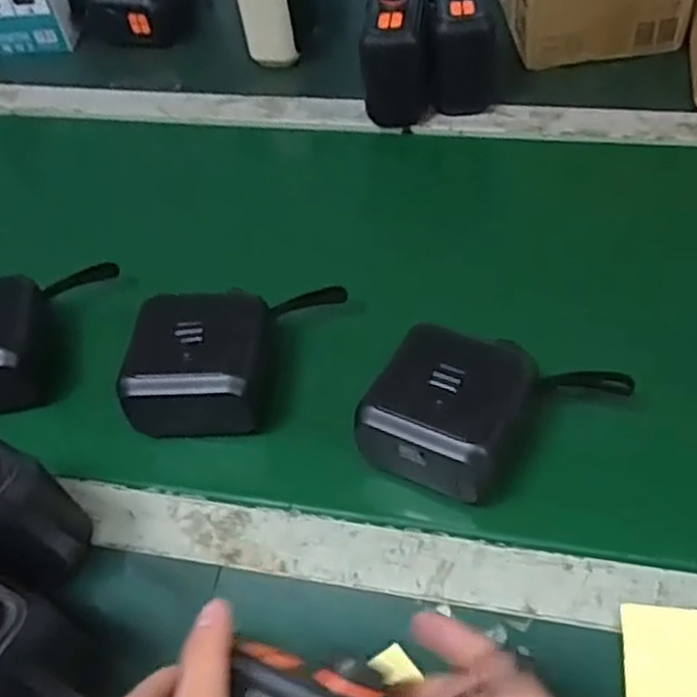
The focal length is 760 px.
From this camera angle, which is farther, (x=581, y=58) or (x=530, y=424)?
(x=581, y=58)

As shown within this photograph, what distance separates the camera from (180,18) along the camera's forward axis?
33.47 inches

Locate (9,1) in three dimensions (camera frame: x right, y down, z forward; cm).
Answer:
(-35.1, -35.9, 81.5)

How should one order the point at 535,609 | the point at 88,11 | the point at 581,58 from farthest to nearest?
the point at 88,11 → the point at 581,58 → the point at 535,609

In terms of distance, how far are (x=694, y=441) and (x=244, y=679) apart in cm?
40.1

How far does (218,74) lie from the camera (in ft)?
2.63

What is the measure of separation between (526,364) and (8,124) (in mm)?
722

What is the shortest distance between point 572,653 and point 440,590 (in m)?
0.07

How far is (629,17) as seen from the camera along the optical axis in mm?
696

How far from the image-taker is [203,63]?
0.81 m

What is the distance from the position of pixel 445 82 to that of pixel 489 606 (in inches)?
18.12

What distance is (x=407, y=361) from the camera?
1.528ft

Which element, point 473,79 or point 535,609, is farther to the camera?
point 473,79

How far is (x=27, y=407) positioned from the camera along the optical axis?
20.49 inches

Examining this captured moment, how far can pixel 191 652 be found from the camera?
10.77 inches

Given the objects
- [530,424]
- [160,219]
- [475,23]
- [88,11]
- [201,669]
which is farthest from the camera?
[160,219]

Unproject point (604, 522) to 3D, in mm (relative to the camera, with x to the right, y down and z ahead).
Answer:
(198, 135, 575)

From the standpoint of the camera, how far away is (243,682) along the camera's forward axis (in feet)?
0.92

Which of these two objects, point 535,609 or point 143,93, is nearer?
point 535,609

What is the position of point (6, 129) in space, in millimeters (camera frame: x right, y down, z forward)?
(-394, -253, 905)

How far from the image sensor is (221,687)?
0.26 meters

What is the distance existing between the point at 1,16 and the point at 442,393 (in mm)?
675

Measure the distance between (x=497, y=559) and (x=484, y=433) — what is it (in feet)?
0.23
